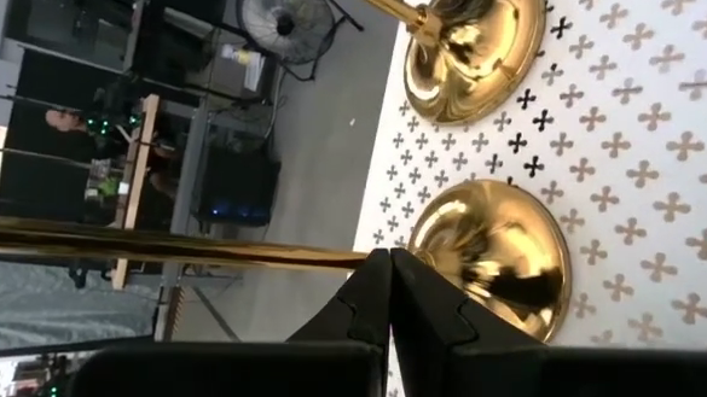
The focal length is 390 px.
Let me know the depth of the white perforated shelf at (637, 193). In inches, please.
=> ~4.3 inches
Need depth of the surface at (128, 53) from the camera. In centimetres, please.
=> ~253.1 centimetres
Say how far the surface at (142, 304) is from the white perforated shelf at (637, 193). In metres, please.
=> ~5.070 metres
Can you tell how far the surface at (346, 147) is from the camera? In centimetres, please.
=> ~213.2 centimetres
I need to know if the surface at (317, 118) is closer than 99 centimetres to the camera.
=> no
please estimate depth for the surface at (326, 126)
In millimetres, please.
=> ~2343 millimetres
